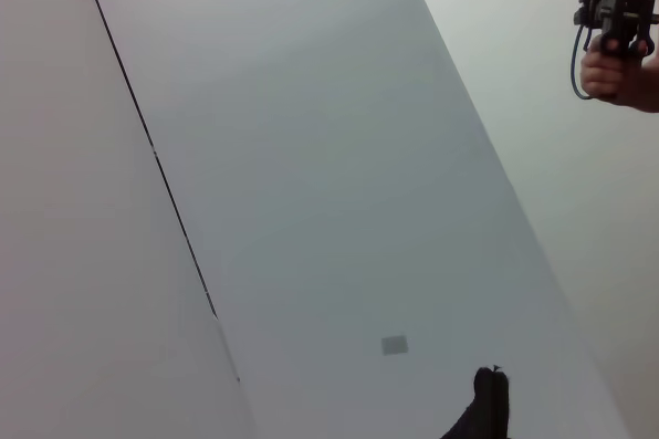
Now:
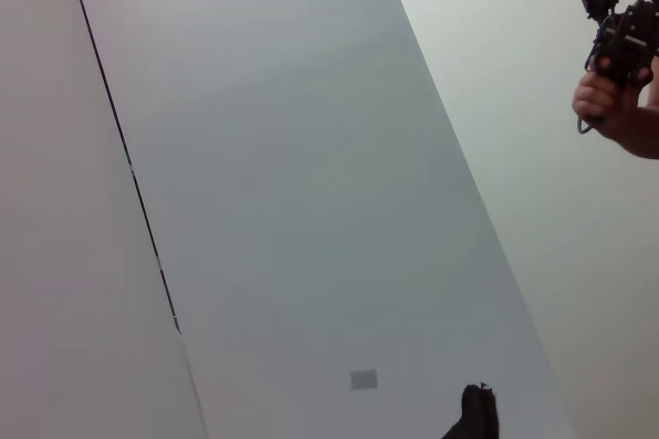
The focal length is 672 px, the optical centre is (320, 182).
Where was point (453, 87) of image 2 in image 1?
[469, 50]
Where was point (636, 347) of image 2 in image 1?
out of view
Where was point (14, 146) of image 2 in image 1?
[45, 144]
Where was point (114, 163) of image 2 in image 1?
[140, 152]
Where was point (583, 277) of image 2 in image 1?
[609, 231]
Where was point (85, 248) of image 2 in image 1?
[119, 237]
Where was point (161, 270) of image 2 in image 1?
[193, 253]
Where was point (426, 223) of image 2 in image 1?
[447, 193]
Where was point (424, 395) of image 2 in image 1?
[454, 359]
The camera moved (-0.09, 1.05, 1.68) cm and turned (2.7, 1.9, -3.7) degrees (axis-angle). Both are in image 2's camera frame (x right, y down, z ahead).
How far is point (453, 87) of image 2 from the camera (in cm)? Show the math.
In image 1: (469, 50)
Lens distortion: small
With the camera's turn undone = (469, 50) rotated by (-2.7, -1.9, 3.7) degrees = (452, 92)
Parallax in y = 92 - 87 = 5 px, too small to triangulate
Estimated depth ≈ 191.5 cm
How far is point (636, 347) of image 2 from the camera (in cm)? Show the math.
In image 1: out of view, so can't triangulate
Estimated depth ≈ 166.4 cm
